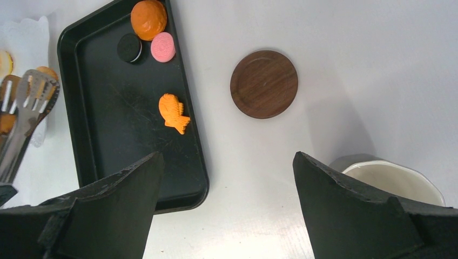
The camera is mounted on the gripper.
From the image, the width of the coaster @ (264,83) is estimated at 3.5 in.
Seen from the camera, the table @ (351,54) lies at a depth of 10.7 in.
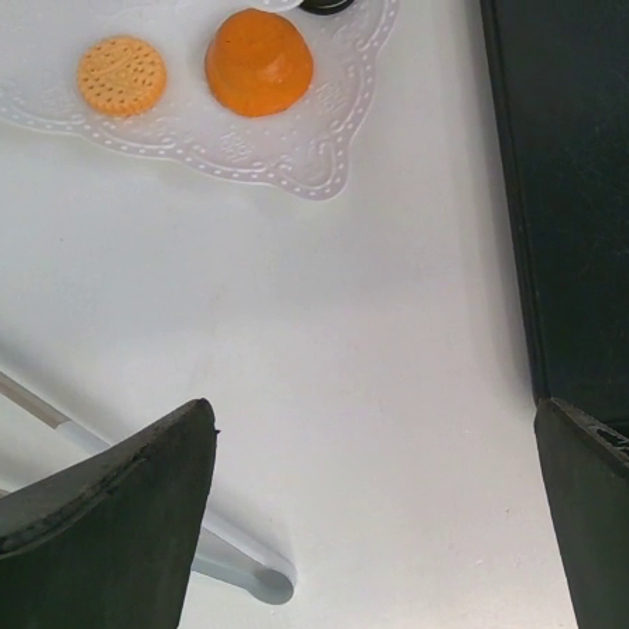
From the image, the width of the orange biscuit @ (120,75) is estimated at 2.0 in.
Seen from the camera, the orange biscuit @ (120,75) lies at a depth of 13.3 in.
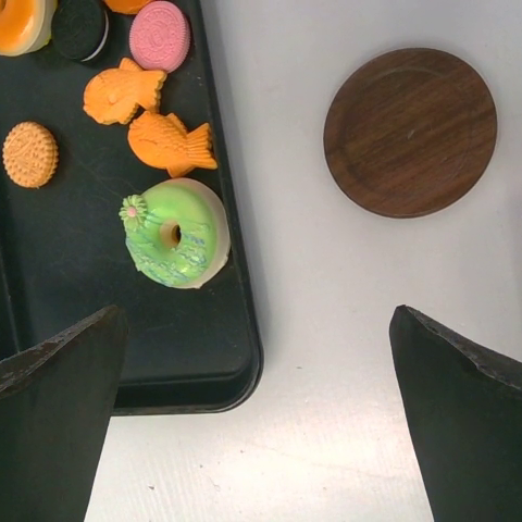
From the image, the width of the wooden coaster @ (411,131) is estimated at 3.5 in.
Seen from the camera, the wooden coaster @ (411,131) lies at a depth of 9.7 in.
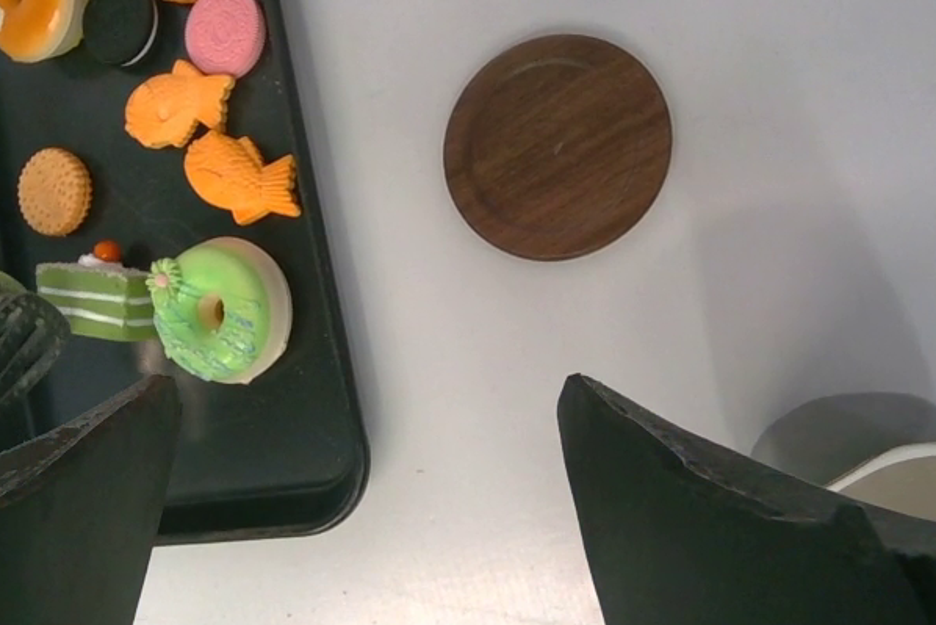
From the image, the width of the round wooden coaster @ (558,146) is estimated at 3.5 in.
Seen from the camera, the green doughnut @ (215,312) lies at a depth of 12.3 in.
